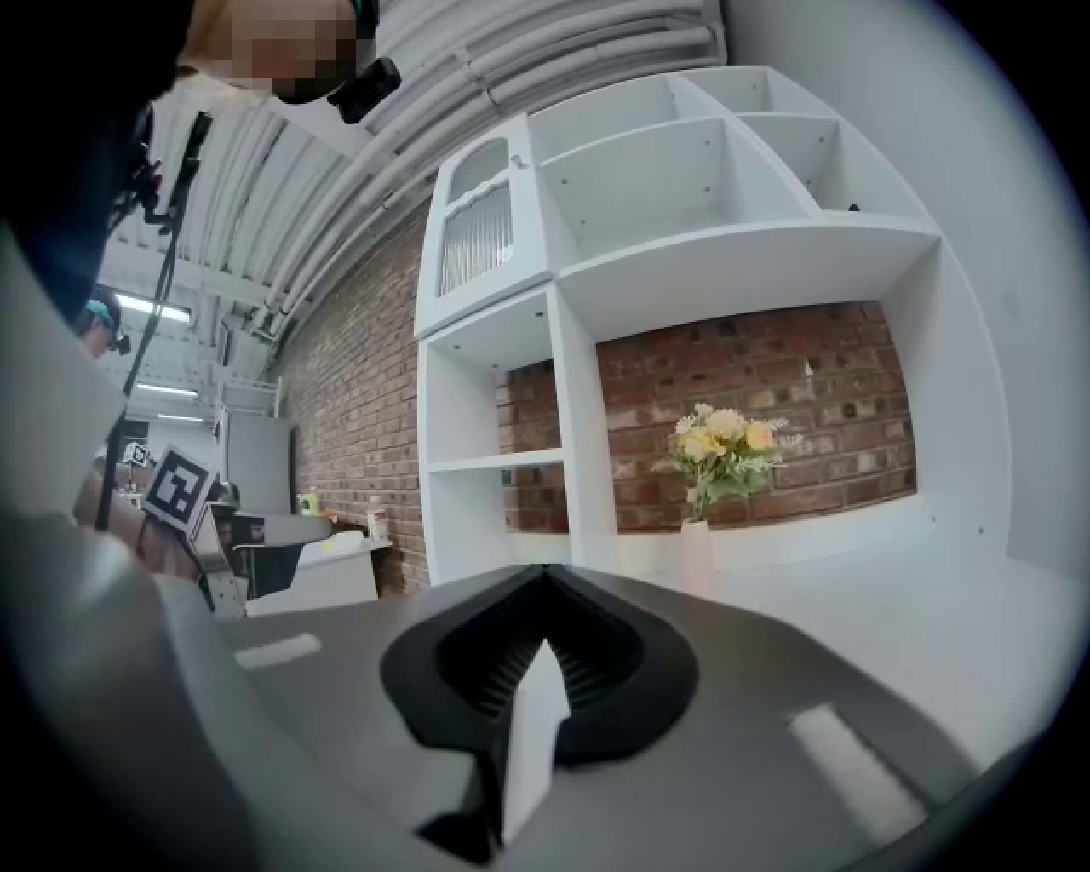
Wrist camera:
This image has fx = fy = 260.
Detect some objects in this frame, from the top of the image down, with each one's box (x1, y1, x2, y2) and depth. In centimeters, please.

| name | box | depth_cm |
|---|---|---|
| yellow flower bouquet | [656, 404, 800, 521] | 31.8 |
| white bottle | [366, 494, 388, 542] | 85.7 |
| pink vase | [680, 521, 715, 598] | 33.4 |
| white desk | [247, 531, 390, 617] | 66.8 |

